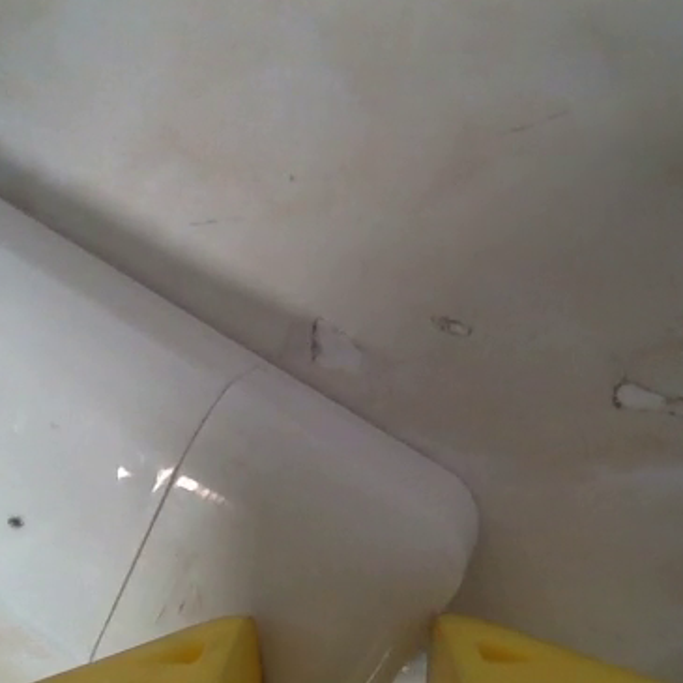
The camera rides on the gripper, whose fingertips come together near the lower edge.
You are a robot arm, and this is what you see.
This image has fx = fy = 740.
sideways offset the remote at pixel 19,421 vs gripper 41 millimeters to the left
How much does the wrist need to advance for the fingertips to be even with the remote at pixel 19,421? 14 millimeters
